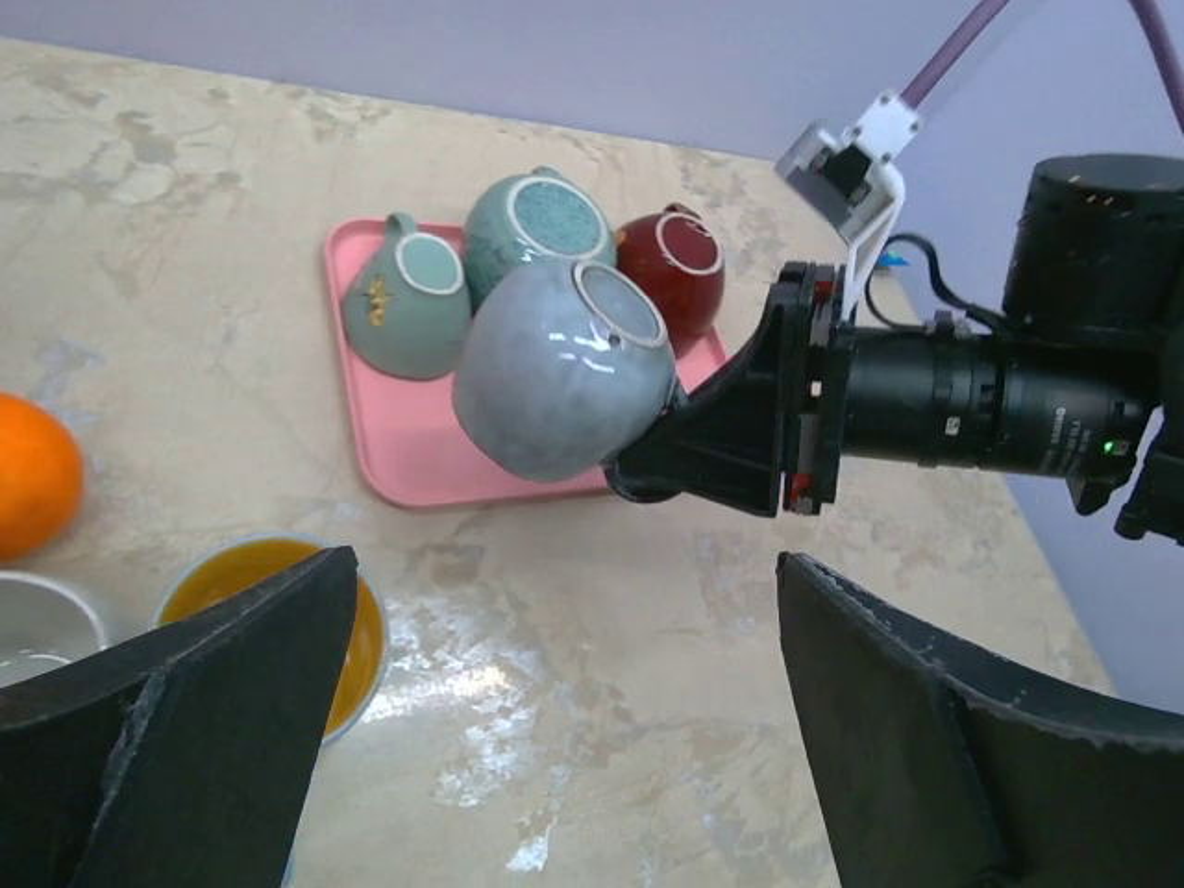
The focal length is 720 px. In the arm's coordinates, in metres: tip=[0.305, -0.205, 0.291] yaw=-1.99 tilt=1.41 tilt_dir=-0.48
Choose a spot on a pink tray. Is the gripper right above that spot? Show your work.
Pink tray: at (417, 457)
Where the gripper would land: (366, 763)
Gap right in the picture ≈ 0.000 m
Gap up in the picture ≈ 0.176 m
Picture right, in the arm's axes = (cos(yaw), sin(yaw)) = (cos(-1.99), sin(-1.99)) = (-0.407, -0.913)
Picture up, in the arm's axes = (-sin(yaw), cos(yaw)) = (0.913, -0.407)
Move = gap right × picture right + gap up × picture up = 0.000 × (-0.407, -0.913) + 0.176 × (0.913, -0.407) = (0.161, -0.072) m
New position = tip + move = (0.305, -0.205) + (0.161, -0.072) = (0.466, -0.277) m
Length of the move = √(0.161² + (-0.072)²) = 0.176 m
Lined up (within 0.02 m)? 0.176 ≥ 0.02, so no
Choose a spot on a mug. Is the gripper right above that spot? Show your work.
Mug: at (404, 306)
Where the gripper would land: (366, 763)
Gap right in the picture ≈ -0.028 m, after correcting for the viewing angle (in raw pixels, the point is right of the landing spot)
Gap up in the picture ≈ 0.250 m
Picture right, in the arm's axes = (cos(yaw), sin(yaw)) = (cos(-1.99), sin(-1.99)) = (-0.407, -0.913)
Picture up, in the arm's axes = (-sin(yaw), cos(yaw)) = (0.913, -0.407)
Move = gap right × picture right + gap up × picture up = -0.028 × (-0.407, -0.913) + 0.250 × (0.913, -0.407) = (0.240, -0.076) m
New position = tip + move = (0.305, -0.205) + (0.240, -0.076) = (0.545, -0.281) m
Length of the move = √(0.240² + (-0.076)²) = 0.252 m
Lined up (within 0.02 m)? 0.252 ≥ 0.02, so no
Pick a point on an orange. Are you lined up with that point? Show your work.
Orange: at (43, 472)
Where the gripper would land: (366, 763)
Gap right in the picture ≈ -0.162 m
Gap up in the picture ≈ 0.095 m
Picture right, in the arm's axes = (cos(yaw), sin(yaw)) = (cos(-1.99), sin(-1.99)) = (-0.407, -0.913)
Picture up, in the arm's axes = (-sin(yaw), cos(yaw)) = (0.913, -0.407)
Move = gap right × picture right + gap up × picture up = -0.162 × (-0.407, -0.913) + 0.095 × (0.913, -0.407) = (0.153, 0.109) m
New position = tip + move = (0.305, -0.205) + (0.153, 0.109) = (0.458, -0.096) m
Length of the move = √(0.153² + 0.109²) = 0.188 m
Lined up (within 0.02 m)? 0.188 ≥ 0.02, so no
